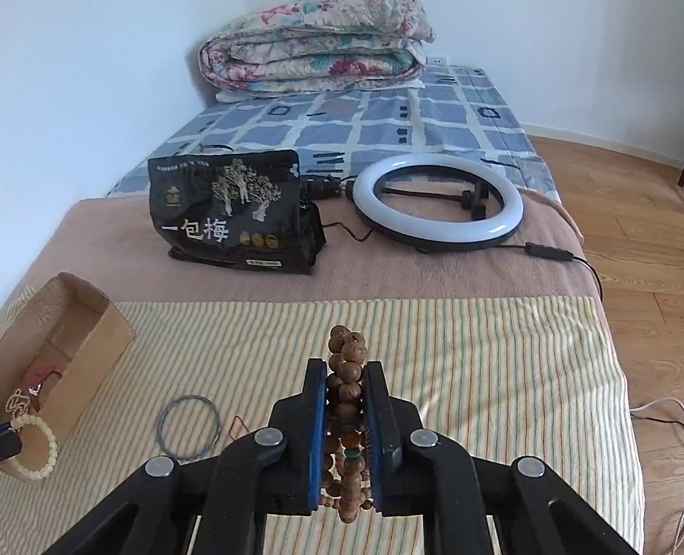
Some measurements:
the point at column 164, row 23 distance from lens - 78.5 centimetres
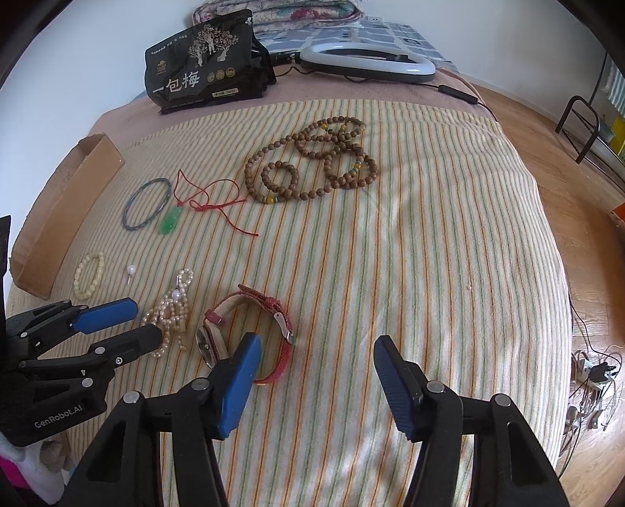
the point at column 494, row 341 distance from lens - 12.8 centimetres
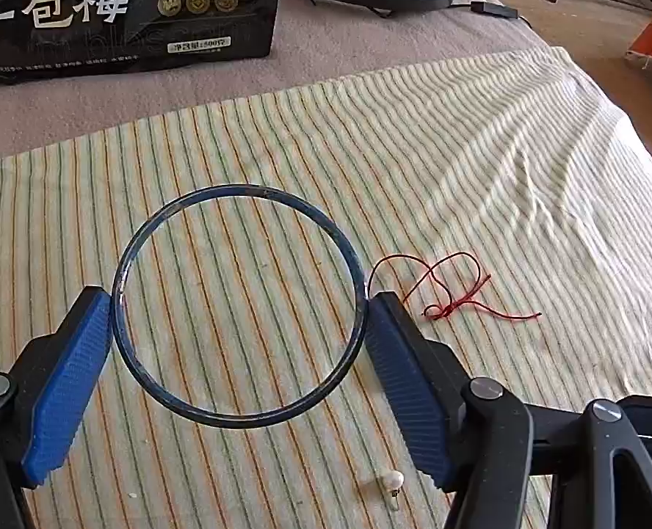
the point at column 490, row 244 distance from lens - 26.5 centimetres
